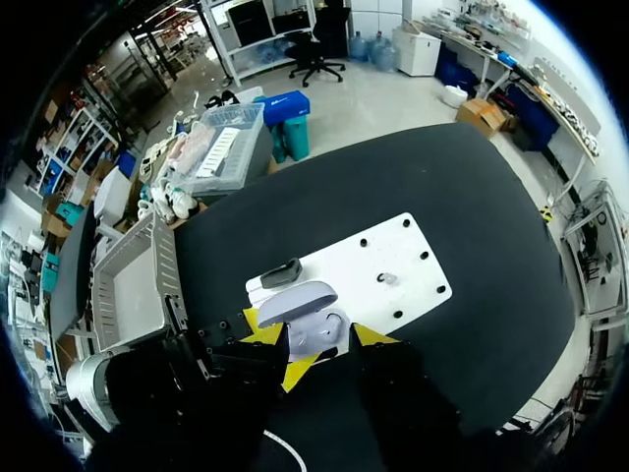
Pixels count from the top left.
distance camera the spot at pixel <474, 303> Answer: Somewhere near 267 mm.
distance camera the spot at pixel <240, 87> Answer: Somewhere near 2014 mm.
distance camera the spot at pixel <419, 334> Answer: Somewhere near 269 mm.
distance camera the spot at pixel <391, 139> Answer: Somewhere near 396 mm.
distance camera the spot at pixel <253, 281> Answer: Somewhere near 322 mm.
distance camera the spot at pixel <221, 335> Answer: Somewhere near 123 mm.
